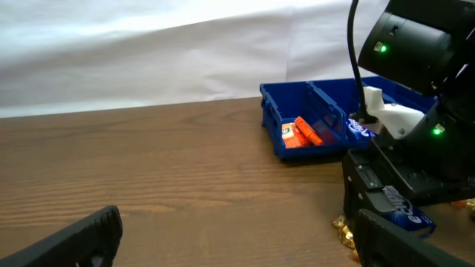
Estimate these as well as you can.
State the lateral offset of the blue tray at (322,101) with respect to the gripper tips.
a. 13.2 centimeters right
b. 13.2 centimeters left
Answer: a
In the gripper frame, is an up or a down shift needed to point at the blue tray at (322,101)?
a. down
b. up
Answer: a
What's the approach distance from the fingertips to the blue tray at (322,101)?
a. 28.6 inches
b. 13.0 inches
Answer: b
